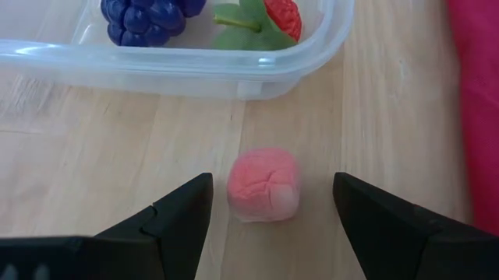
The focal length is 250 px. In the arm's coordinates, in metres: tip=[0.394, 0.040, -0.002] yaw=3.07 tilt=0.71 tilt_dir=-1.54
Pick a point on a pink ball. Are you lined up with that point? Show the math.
Pink ball: pixel (263, 187)
Spot straight below the gripper: (274, 186)
Error right in the image ≈ -0.004 m
Error up in the image ≈ -0.004 m
Image right, in the arm's axes = (cos(yaw), sin(yaw)) = (cos(3.07), sin(3.07)) = (-0.997, 0.072)
Image up, in the arm's axes = (-sin(yaw), cos(yaw)) = (-0.072, -0.997)
Move = error right × image right + error up × image up = -0.004 × (-0.997, 0.072) + (-0.004) × (-0.072, -0.997) = (0.004, 0.004) m
New position = tip + move = (0.394, 0.040) + (0.004, 0.004) = (0.398, 0.044) m
Distance to move = √(0.004² + 0.004²) = 0.006 m
Lined up (within 0.02 m)? 0.006 < 0.02, so yes
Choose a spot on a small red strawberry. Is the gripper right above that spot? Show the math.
Small red strawberry: pixel (286, 15)
Spot straight below the gripper: (274, 186)
Error right in the image ≈ 0.008 m
Error up in the image ≈ 0.069 m
Image right, in the arm's axes = (cos(yaw), sin(yaw)) = (cos(3.07), sin(3.07)) = (-0.997, 0.072)
Image up, in the arm's axes = (-sin(yaw), cos(yaw)) = (-0.072, -0.997)
Move = error right × image right + error up × image up = 0.008 × (-0.997, 0.072) + 0.069 × (-0.072, -0.997) = (-0.013, -0.068) m
New position = tip + move = (0.394, 0.040) + (-0.013, -0.068) = (0.381, -0.028) m
Distance to move = √((-0.013)² + (-0.068)²) = 0.069 m
Lined up (within 0.02 m)? 0.069 ≥ 0.02, so no
